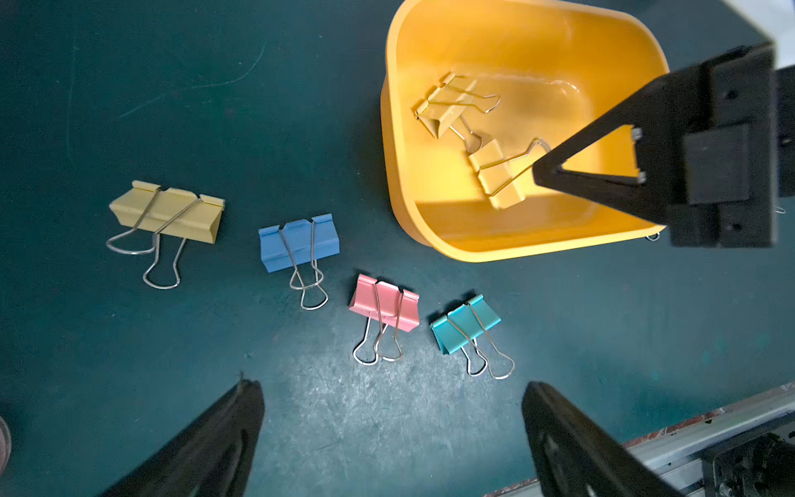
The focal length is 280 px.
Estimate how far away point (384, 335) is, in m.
0.22
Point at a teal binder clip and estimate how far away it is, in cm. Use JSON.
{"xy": [473, 318], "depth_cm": 23.2}
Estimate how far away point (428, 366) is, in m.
0.23
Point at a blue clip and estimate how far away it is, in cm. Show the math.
Position in the image: (296, 232)
Edge pixels: (260, 252), (335, 231)
Size in pixels = √((335 − 260)² + (252 − 231)²) = 78 px
Real size ≈ 5.0 cm
Distance = focal length × real size ÷ size in pixels = 280 × 5.0 ÷ 78 = 17.9 cm
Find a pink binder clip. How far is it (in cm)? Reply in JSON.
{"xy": [379, 301], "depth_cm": 20.5}
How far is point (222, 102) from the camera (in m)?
0.19
